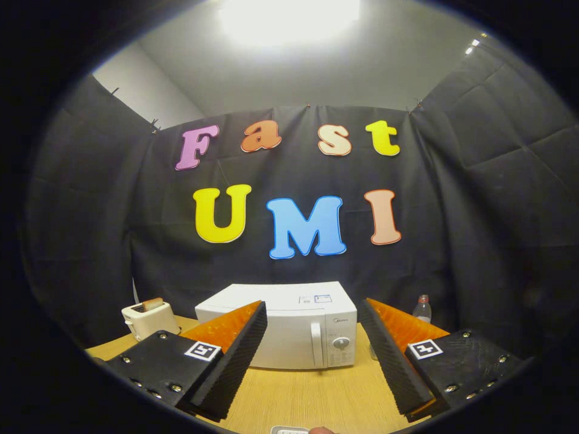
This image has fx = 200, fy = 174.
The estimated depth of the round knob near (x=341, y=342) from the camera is 35 cm.
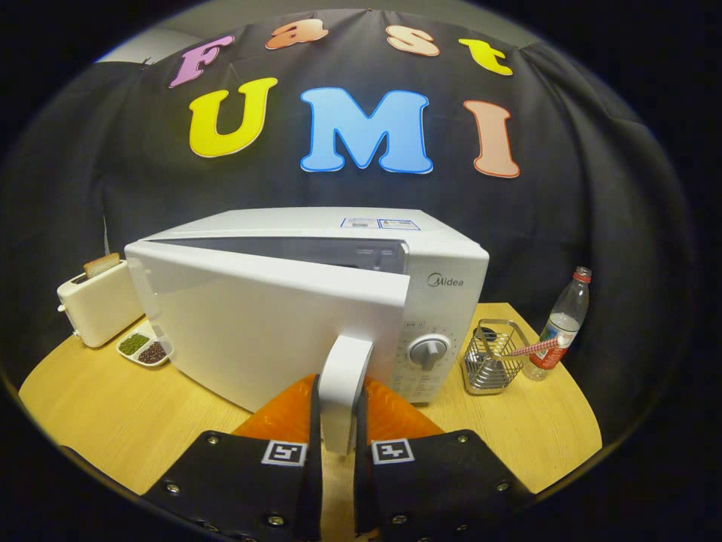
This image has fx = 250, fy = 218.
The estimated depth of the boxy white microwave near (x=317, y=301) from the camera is 13 cm.
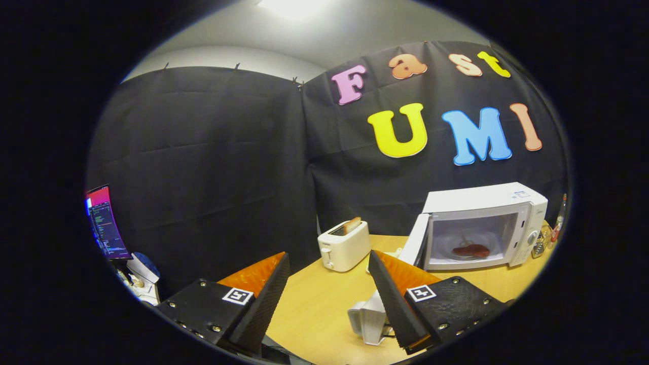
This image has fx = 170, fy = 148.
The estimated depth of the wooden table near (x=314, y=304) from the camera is 36 cm.
